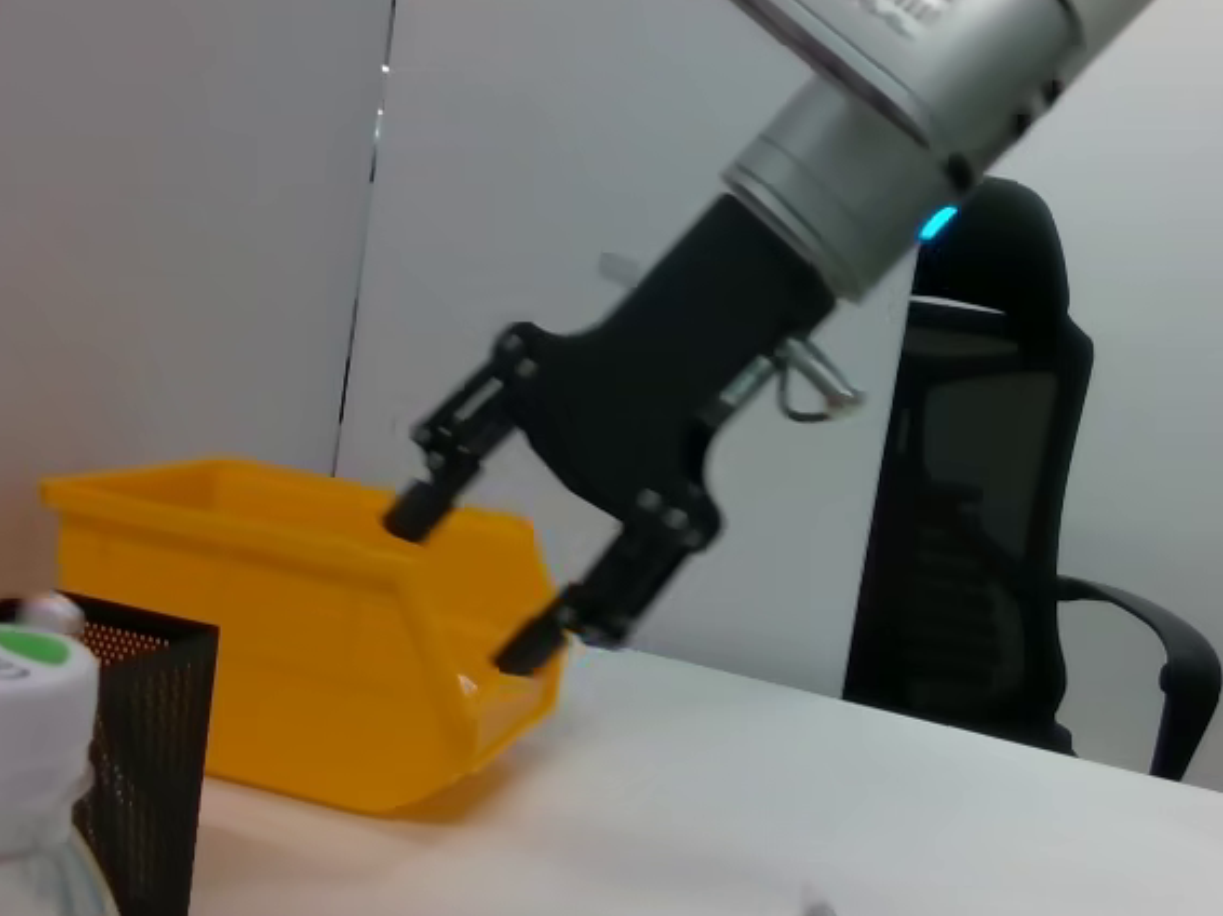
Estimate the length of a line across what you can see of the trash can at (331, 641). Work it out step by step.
Physical size ~ 23.4 cm
Edge pixels: (60, 584), (557, 690)
Size in the image = sqrt((557 - 60)**2 + (690 - 584)**2) = 508 px
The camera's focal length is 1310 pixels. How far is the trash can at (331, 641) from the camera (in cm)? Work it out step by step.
Distance = focal length * physical size / size in the image = 1310 * 23.4 / 508 = 60.3 cm
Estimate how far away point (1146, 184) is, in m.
2.50
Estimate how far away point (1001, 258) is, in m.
1.92
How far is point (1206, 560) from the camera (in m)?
2.54
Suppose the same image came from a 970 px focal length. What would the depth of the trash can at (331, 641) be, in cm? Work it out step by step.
Distance = focal length * physical size / size in the image = 970 * 23.4 / 508 = 44.7 cm
